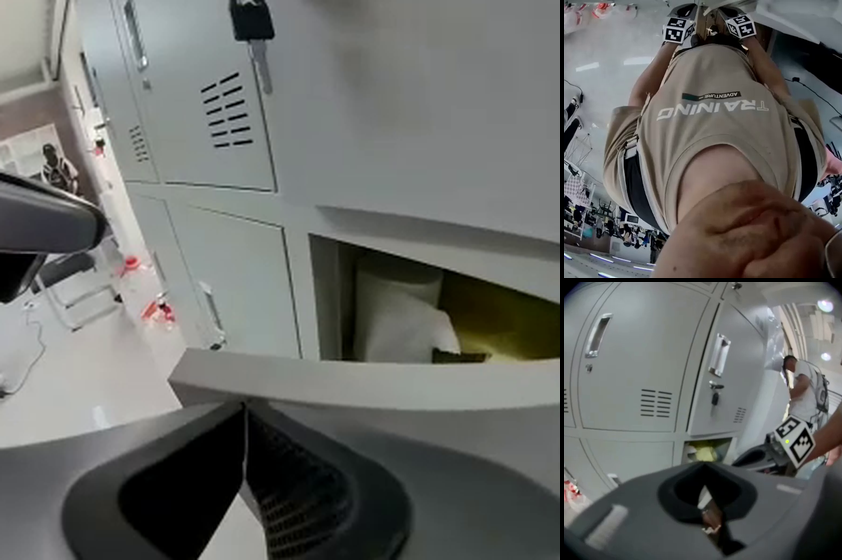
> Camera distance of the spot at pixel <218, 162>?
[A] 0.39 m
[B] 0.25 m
B
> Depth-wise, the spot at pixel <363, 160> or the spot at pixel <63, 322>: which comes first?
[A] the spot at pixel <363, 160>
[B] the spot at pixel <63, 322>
A
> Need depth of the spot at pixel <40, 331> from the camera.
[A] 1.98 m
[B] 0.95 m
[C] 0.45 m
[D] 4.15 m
A
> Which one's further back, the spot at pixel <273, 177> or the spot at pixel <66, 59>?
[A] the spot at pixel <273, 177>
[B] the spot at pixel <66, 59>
B
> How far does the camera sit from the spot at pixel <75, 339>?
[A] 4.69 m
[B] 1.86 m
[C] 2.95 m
B
